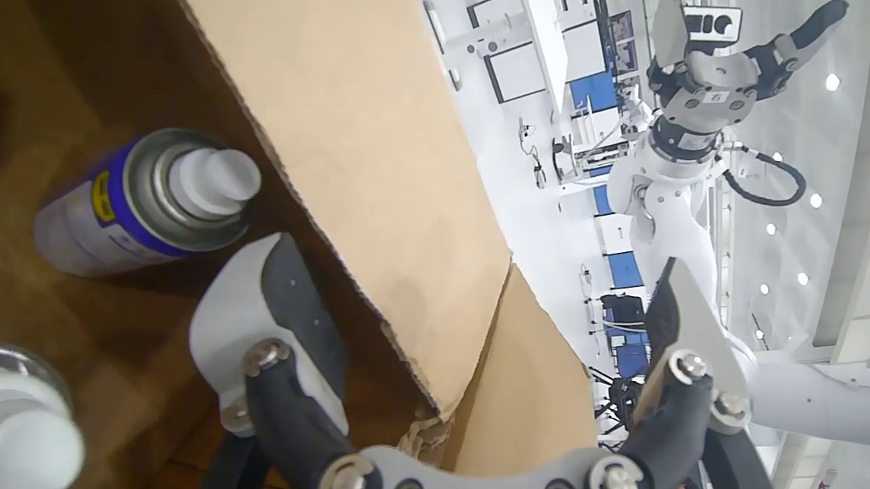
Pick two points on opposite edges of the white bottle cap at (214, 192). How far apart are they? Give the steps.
Real span ≈ 2.1 cm
Edges: (214, 149), (214, 219)
Span in the image = 219 - 149 = 70 px
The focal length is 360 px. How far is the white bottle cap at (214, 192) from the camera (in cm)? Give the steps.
Depth = focal length · real span / span in the image = 360 · 2.1 / 70 = 10.8 cm
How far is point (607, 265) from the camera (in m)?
6.099
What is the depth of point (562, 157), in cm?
465.9
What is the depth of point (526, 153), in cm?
344.1
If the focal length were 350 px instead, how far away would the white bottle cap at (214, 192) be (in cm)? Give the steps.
Depth = focal length · real span / span in the image = 350 · 2.1 / 70 = 10.5 cm
